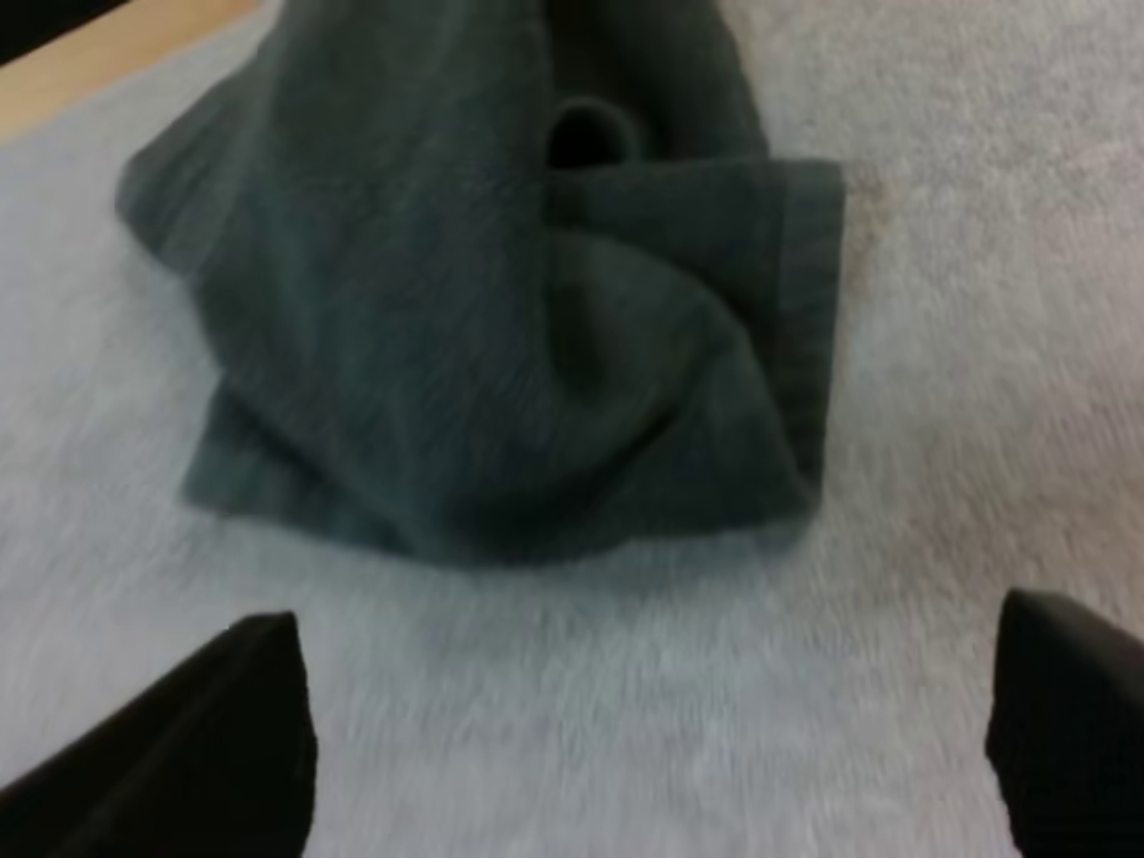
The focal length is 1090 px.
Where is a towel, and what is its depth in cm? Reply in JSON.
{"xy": [510, 276], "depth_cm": 25.1}
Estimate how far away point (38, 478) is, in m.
0.367
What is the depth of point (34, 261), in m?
0.402
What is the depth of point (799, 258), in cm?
25.6
